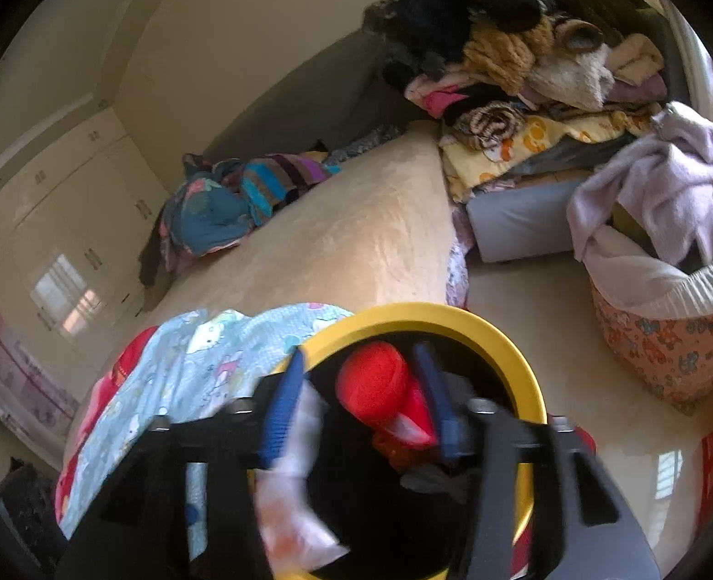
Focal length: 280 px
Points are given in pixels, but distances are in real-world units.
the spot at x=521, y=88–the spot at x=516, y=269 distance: 55.8 cm
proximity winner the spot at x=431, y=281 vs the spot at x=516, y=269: the spot at x=431, y=281
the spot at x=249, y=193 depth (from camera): 107.4 cm
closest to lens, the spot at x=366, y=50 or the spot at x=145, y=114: the spot at x=366, y=50
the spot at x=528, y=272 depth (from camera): 76.5 cm
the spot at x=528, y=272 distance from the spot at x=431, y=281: 41.5 cm
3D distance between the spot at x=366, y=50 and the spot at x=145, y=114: 251.1 cm
